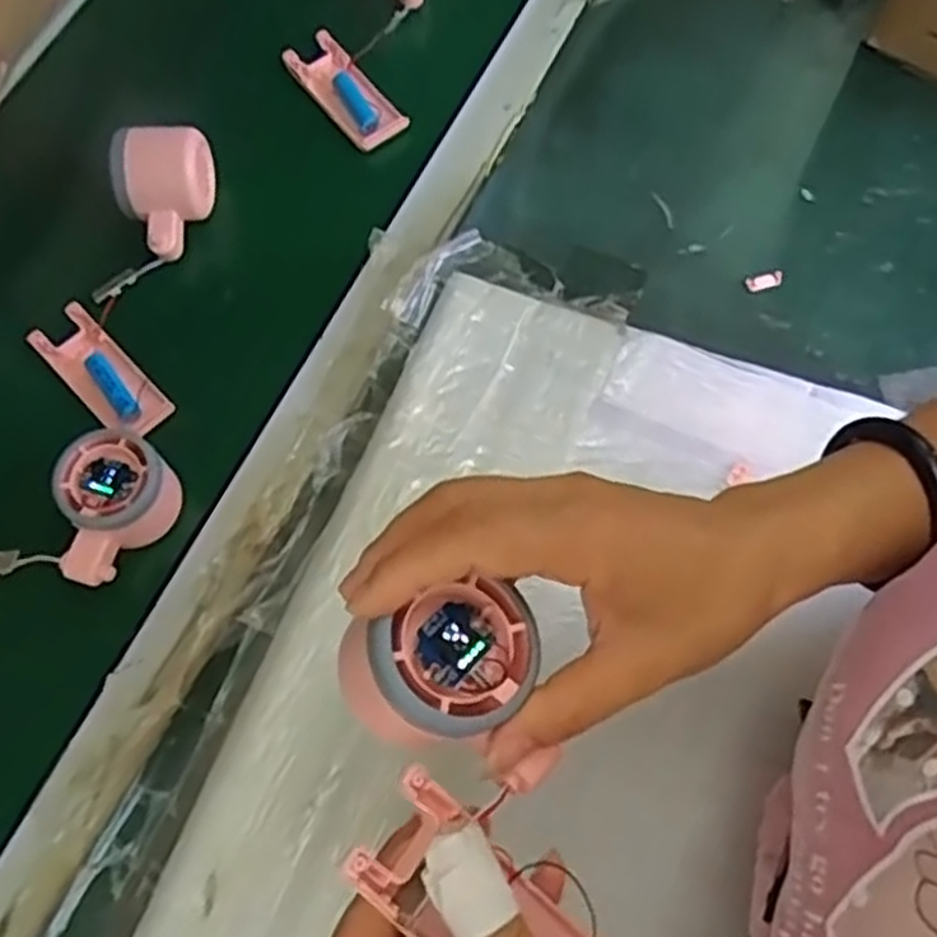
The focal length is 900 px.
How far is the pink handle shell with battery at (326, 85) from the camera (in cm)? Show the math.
Opposite edges: (290, 48), (380, 145)
Physical span ≈ 9.5 cm
Span in the image = √((380 − 290)² + (145 − 48)²) = 132 px
Distance = focal length × physical span / span in the image = 900 × 9.5 / 132 = 64.8 cm
